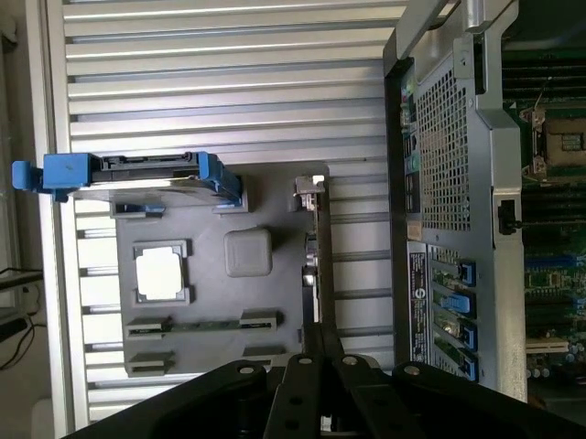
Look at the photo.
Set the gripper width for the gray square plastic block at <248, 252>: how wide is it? 29 mm
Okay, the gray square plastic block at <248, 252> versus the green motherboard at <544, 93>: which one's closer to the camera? the gray square plastic block
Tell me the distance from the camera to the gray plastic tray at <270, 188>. 365 mm
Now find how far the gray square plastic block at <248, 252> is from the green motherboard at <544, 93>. 333 mm
